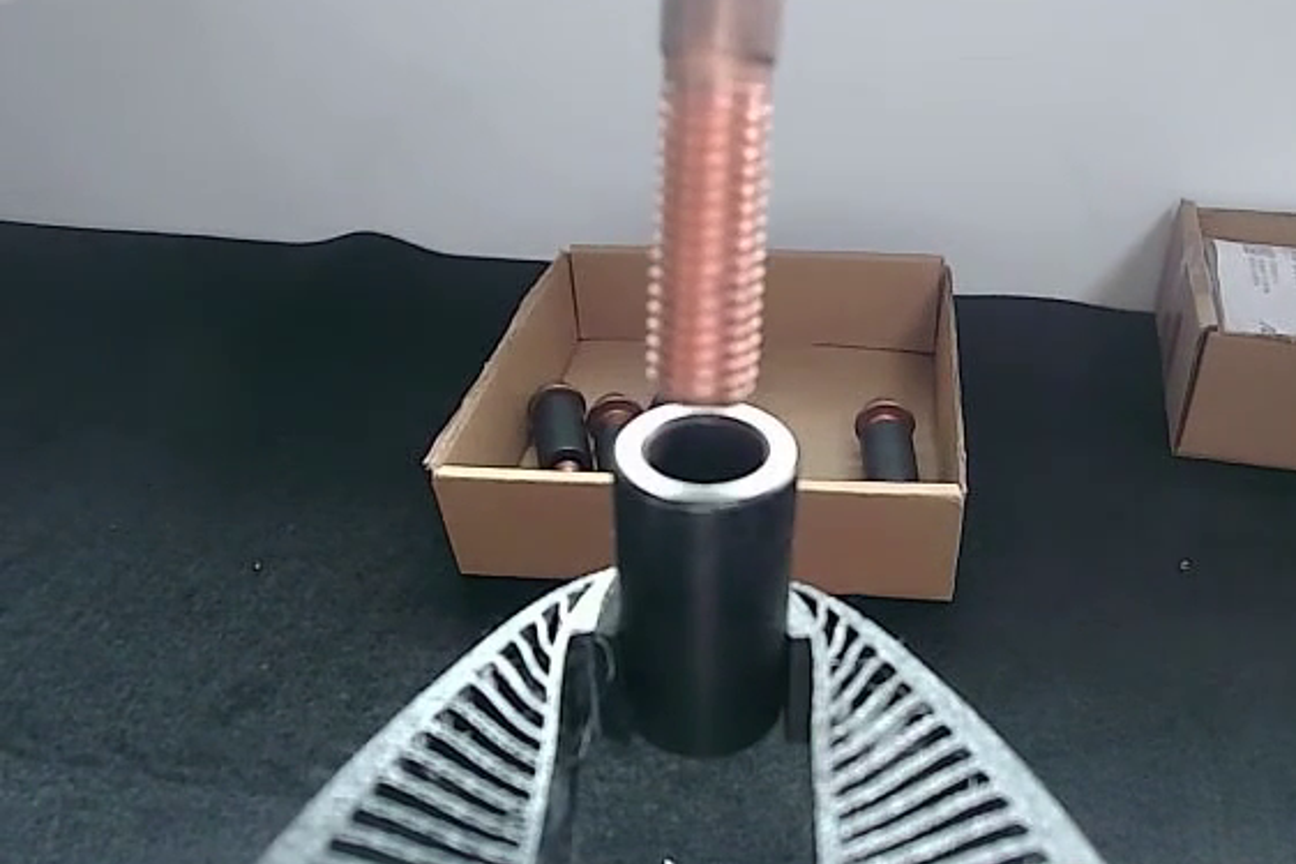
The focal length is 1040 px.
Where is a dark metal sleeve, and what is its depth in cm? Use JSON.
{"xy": [704, 459], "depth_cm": 10.9}
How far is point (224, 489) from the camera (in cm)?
37.6
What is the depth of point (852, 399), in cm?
40.3
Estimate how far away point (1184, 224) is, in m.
0.41
